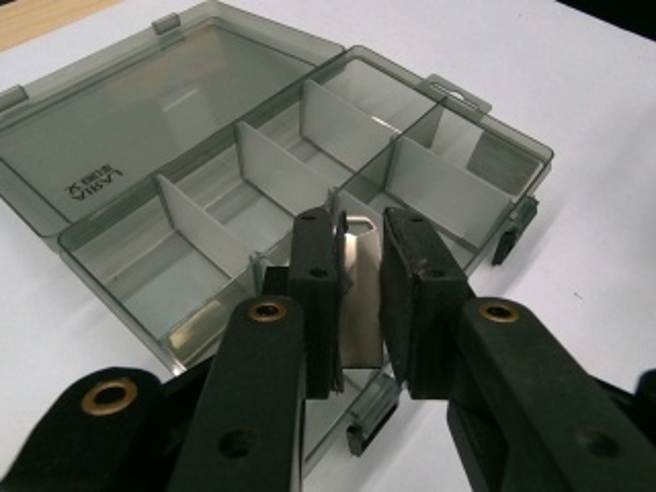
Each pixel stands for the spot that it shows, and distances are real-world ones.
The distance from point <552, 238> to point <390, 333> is 19 centimetres.
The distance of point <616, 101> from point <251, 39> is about 27 centimetres.
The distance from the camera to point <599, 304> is 22 centimetres.
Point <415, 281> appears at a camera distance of 8 centimetres.
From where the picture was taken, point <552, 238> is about 24 centimetres away.
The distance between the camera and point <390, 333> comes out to 9 centimetres.
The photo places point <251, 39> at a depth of 32 centimetres.
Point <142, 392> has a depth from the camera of 6 centimetres.
